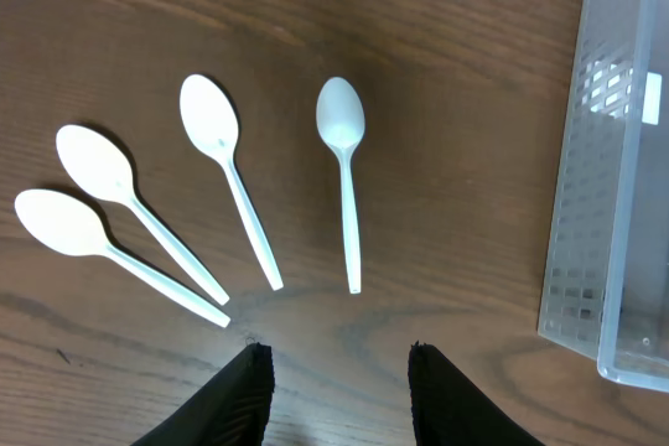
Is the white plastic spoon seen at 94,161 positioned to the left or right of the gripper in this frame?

Left.

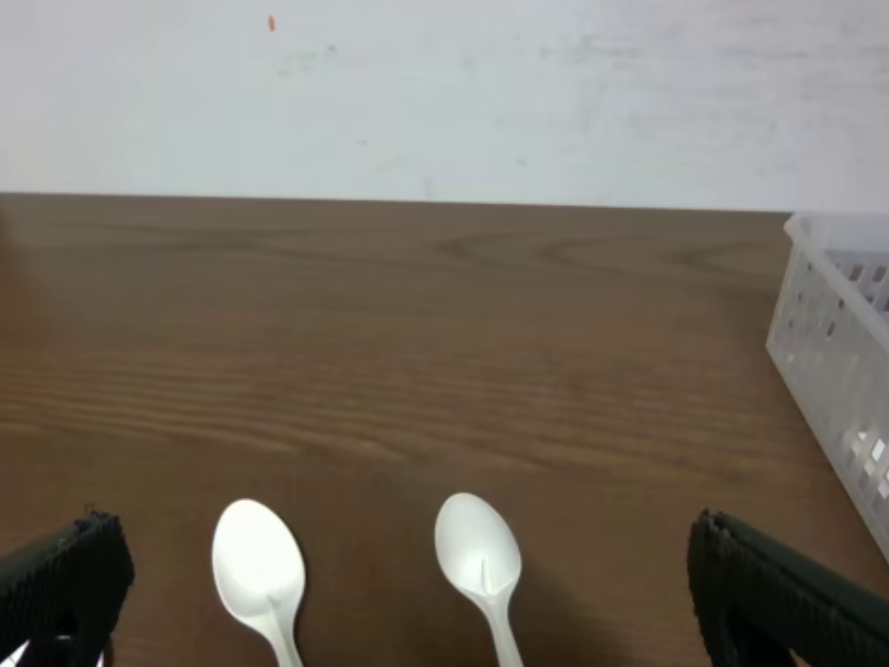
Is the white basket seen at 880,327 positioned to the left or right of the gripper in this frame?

Right.

